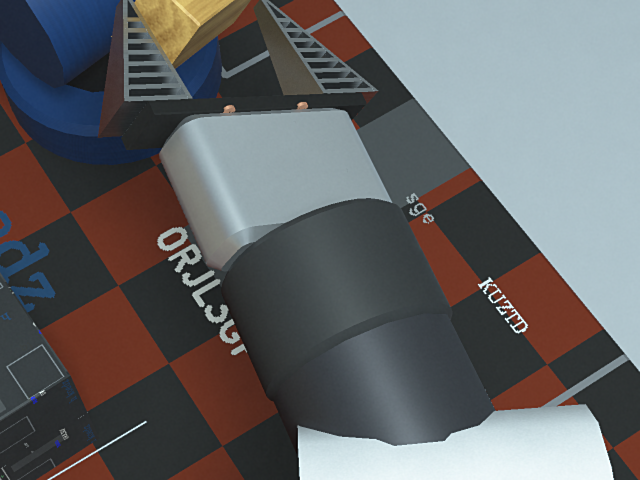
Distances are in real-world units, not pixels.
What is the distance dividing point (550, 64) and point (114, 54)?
3.468 feet

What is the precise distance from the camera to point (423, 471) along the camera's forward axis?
44.1 centimetres

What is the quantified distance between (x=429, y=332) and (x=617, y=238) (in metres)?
0.978

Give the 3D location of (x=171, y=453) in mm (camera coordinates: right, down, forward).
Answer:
(-69, 99, 669)

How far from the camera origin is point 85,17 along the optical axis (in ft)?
2.119

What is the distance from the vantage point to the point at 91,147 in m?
0.726

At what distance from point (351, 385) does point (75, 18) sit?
0.858 ft

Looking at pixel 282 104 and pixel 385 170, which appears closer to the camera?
pixel 282 104

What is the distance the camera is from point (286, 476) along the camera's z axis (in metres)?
0.662

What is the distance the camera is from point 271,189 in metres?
0.497

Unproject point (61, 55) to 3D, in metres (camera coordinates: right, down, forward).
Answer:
(-0.116, -0.083, 0.648)

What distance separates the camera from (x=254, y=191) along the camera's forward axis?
1.615 ft

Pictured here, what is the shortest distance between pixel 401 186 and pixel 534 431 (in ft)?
0.971

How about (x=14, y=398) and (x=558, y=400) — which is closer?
(x=14, y=398)

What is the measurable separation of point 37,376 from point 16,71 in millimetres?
194

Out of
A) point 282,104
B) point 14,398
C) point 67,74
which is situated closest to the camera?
point 282,104

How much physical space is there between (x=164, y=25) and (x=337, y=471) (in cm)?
18.1

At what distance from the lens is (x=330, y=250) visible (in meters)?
0.473

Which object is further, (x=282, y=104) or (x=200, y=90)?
(x=200, y=90)

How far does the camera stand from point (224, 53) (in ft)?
2.548

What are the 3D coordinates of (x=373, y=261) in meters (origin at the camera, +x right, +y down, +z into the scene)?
(0.018, 0.007, 0.474)

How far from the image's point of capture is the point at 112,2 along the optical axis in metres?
0.652

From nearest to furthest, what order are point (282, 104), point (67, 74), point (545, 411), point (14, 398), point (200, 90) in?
point (545, 411) < point (282, 104) < point (14, 398) < point (67, 74) < point (200, 90)
